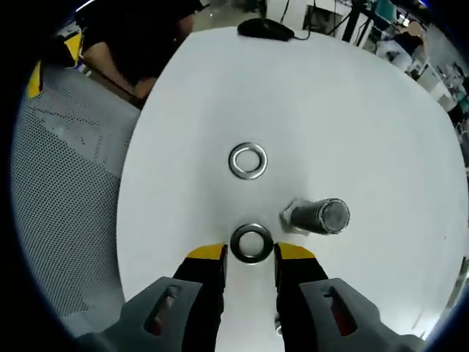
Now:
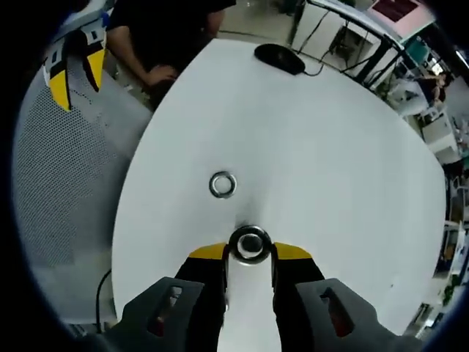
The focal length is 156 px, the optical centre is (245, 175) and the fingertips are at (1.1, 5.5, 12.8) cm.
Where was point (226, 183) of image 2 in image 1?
[250, 158]
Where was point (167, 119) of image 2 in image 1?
[158, 109]
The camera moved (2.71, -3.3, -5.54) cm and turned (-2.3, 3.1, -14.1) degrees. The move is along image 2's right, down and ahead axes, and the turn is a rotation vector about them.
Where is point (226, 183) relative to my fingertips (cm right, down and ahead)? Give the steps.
Same point in image 1: (250, 158)
Lens distortion: small
Without the rotation = (250, 158) rotated by (2.3, -3.1, 14.1) degrees = (246, 152)
Disparity in y = 152 - 183 = -31 px
Pixels from centre = 152 - 175 = -23 px
Depth = (focal length * move down - pixels from centre * move ahead) / disparity = (156 * (-3.3) - (-23) * (-5.54)) / (-31) = (-514.8 - 127.42) / (-31) = -642.22 / (-31) = 20.7 cm
Right of the camera = (x - centre x) * depth / focal length = (226 - 245) * 20.7 / 156 = -2.5 cm
Down from the camera = (y - centre y) * depth / focal length = (183 - 175) * 20.7 / 156 = 1.1 cm
Offset = (right, down, depth) - fingertips = (-2.5, 1.1, 20.7) - (1.1, 5.5, 12.8) = (-3.6, -4.4, 7.9) cm
Between the fingers? no
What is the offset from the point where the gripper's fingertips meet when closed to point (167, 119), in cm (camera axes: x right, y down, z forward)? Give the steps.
Same point in image 1: (158, 109)
Lens distortion: too large to triangulate
Depth ~ 21.7 cm
Right of the camera ~ -12.6 cm
Down from the camera ~ -9.0 cm
Offset = (right, down, depth) - fingertips = (-12.6, -9.0, 21.7) - (1.1, 5.5, 12.8) = (-13.7, -14.5, 8.9) cm
Between the fingers? no
